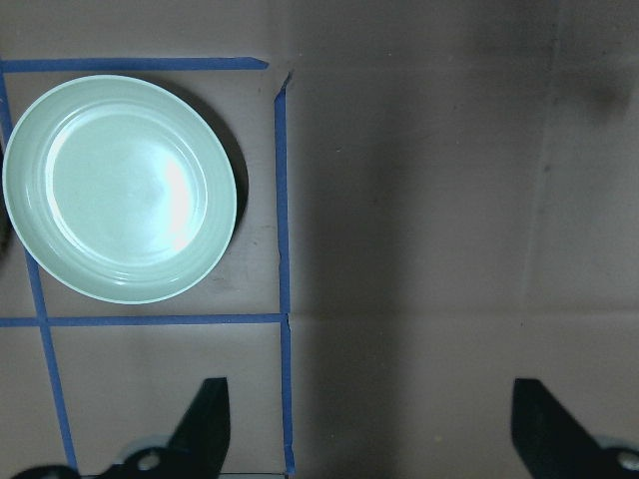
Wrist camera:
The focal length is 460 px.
Operator: Camera distance of point (371,388) in centimeters? Roughly is fine.
Robot: 49 centimeters
Operator: How far is point (625,107) from me, looking through this camera in centimeters? Roughly is fine.
Robot: 42 centimeters
Operator: Depth reading at point (561,72) in centimeters? Roughly is fine.
Robot: 41 centimeters
